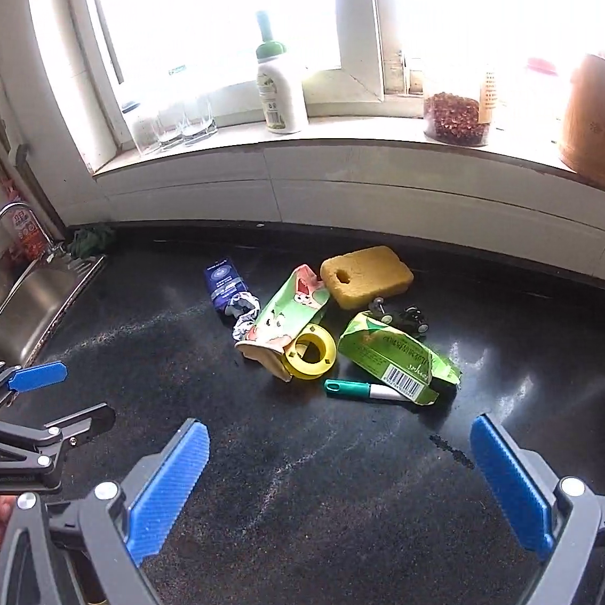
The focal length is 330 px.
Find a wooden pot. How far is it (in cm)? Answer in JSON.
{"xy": [589, 150], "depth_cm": 22.6}
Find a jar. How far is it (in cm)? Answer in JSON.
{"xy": [139, 116], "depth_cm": 39.8}
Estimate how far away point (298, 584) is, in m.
0.224
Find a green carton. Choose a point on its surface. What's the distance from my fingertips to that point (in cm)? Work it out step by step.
Where the fingertips would meet: pixel (344, 419), depth ≈ 12.9 cm
Green carton: pixel (391, 354), depth ≈ 32.0 cm
Ahead = object depth - fingertip depth = 32.0 - 12.9 = 19.1 cm
Right of the fingertips ≈ 4.8 cm
Down from the fingertips ≈ -1.2 cm
Distance = sqrt(ahead^2 + right^2 + down^2) = sqrt(19.1^2 + 4.8^2 + (-1.2)^2) = 19.7 cm
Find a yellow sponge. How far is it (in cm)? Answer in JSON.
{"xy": [358, 277], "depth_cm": 36.7}
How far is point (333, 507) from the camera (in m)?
0.268
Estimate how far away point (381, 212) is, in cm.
40.0
